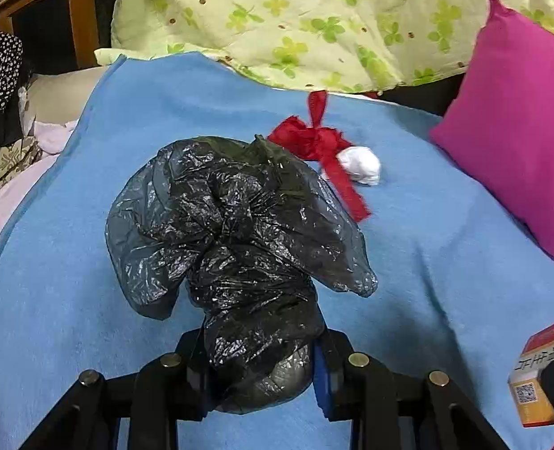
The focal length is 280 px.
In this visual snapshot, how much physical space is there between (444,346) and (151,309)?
0.790 ft

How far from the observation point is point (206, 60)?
0.486 meters

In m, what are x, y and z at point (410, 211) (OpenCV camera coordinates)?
(0.167, -0.019, 0.313)

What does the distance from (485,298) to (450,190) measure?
18.2cm

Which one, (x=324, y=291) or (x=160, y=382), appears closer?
(x=160, y=382)

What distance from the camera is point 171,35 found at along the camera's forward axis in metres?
0.663

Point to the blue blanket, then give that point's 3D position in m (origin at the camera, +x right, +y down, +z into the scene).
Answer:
(417, 290), at (0.138, 0.062, 0.237)

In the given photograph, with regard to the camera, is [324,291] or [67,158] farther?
[67,158]

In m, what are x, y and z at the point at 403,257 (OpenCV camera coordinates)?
(0.132, 0.032, 0.263)

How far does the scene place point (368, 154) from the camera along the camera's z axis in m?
0.302

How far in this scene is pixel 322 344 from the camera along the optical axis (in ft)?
0.288

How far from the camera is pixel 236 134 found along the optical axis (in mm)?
407

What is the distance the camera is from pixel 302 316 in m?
0.092

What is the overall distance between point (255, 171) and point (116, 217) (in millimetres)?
60

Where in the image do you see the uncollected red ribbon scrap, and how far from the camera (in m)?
[319,142], 0.339 m

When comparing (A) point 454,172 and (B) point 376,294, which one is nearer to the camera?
(B) point 376,294

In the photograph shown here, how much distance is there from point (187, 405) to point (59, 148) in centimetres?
53.2

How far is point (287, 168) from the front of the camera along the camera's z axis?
0.356 feet

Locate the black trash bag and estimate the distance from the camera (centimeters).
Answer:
(243, 245), 9.2 centimeters

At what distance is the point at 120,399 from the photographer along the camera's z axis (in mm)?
58
